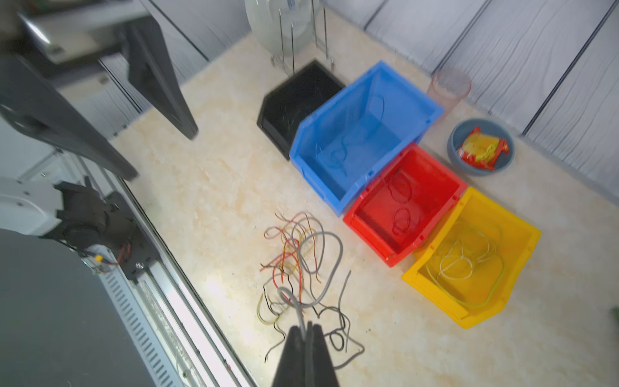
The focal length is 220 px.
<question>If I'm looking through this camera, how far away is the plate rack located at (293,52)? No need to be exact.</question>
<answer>51 cm</answer>
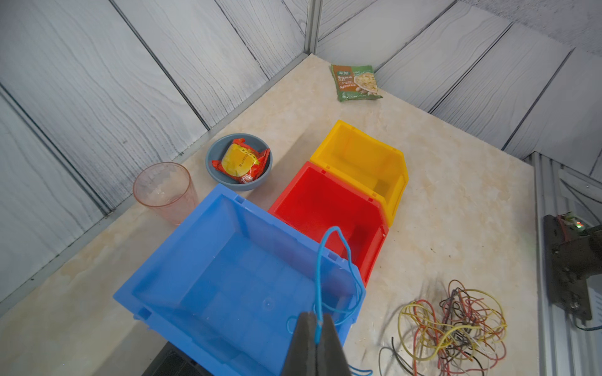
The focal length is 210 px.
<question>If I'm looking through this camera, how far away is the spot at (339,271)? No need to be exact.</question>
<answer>26 cm</answer>
